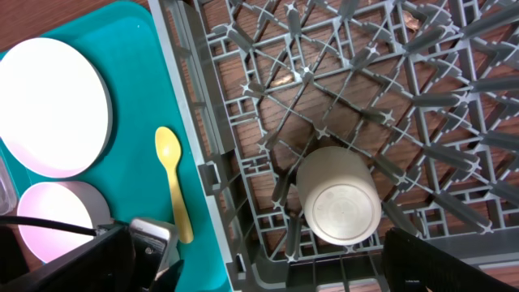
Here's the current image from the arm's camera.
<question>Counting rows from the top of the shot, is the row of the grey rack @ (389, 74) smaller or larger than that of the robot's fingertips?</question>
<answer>Smaller</answer>
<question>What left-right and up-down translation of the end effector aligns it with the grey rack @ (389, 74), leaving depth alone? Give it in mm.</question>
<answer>Right 139 millimetres; up 24 millimetres</answer>
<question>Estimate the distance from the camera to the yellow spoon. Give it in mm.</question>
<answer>344 millimetres</answer>
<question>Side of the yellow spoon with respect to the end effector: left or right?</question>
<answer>Left</answer>
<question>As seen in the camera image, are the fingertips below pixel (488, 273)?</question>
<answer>No</answer>
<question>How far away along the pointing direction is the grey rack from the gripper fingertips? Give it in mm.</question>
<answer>212 millimetres</answer>
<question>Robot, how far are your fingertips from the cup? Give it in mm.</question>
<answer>117 millimetres</answer>
